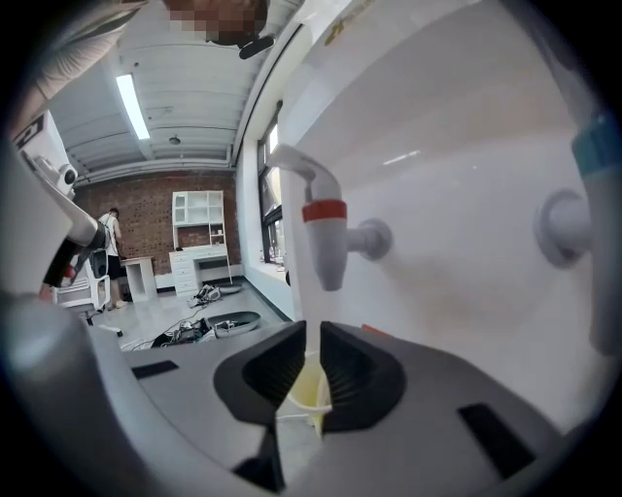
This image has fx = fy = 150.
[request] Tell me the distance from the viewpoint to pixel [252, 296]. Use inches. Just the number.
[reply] 76.6
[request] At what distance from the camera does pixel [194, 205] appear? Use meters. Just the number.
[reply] 2.379
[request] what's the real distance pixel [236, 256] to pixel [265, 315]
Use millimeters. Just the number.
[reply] 2189
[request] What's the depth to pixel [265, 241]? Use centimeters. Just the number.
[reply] 235.8
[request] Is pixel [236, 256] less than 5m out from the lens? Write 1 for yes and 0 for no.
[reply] 1
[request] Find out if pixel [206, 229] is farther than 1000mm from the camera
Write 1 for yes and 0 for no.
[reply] 1
